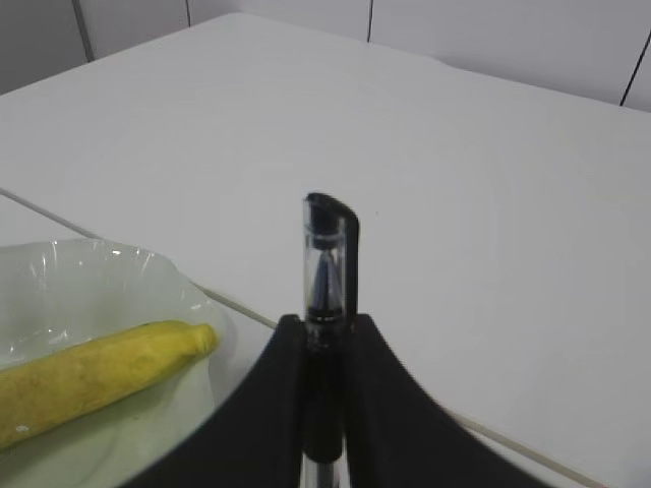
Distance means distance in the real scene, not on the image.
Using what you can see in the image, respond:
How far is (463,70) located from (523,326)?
519mm

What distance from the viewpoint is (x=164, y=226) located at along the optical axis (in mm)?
449

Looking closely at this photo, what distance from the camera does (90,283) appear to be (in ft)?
1.111

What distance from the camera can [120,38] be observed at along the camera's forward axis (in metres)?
1.217

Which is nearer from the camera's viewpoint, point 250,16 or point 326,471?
point 326,471

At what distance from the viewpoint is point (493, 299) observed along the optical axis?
0.389 m

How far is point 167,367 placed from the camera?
0.908 ft

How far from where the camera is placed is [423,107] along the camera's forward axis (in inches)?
26.16

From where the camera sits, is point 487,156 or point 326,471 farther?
point 487,156

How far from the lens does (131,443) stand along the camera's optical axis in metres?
0.284

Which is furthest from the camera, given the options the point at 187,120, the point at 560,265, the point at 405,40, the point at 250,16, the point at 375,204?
the point at 250,16

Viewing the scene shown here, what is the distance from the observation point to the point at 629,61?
0.662 metres

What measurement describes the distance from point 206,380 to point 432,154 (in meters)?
0.393

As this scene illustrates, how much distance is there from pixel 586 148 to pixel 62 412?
0.576m

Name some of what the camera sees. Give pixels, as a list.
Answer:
- clear-barrelled pen (328, 255)

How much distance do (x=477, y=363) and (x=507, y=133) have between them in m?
0.359

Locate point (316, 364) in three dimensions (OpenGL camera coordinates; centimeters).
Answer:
(-0.2, -3.0, -10.6)

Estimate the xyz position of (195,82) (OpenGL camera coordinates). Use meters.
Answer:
(-0.184, 0.199, -0.704)
